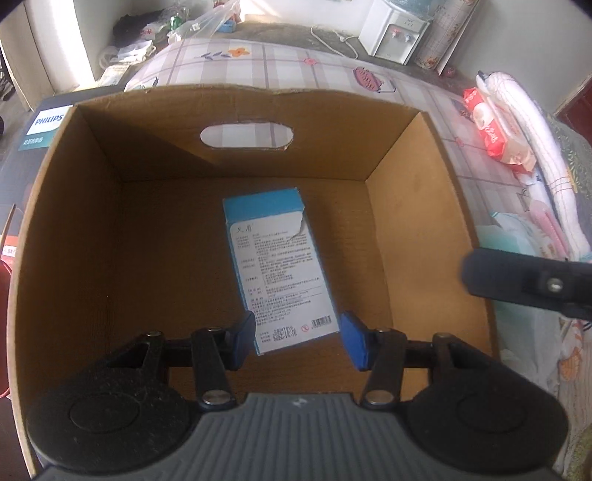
How wide is the blue-and-white carton at (x=281, y=273), for grasping purposes, in millimetres? A rough figure will do. Format: JSON
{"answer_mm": 66}
What does the blue-and-white carton at (x=281, y=273) measure lengthwise, in millimetres? A rough figure will do. Format: JSON
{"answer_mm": 127}
Checking: how far is the red-and-white soft pack at (x=492, y=129) from the blue-and-white carton at (x=281, y=273), in millimetres? A rough figure will do. Format: JSON
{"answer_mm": 451}
How far does the camera sit from the red-and-white soft pack at (x=492, y=129), in millimetres? A rough figure will do. Format: JSON
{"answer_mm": 362}
